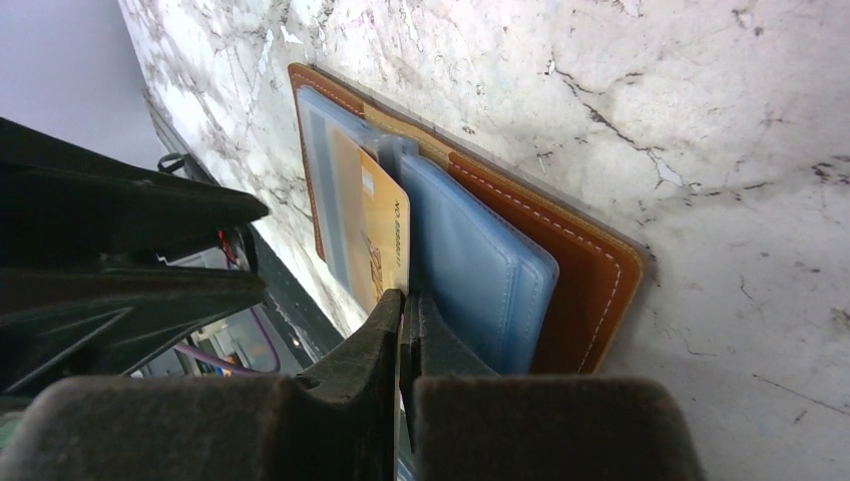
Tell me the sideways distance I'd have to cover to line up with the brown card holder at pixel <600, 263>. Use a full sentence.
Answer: I need to move sideways to line up with the brown card holder at pixel <600, 263>, and the move is 4.3 cm right.
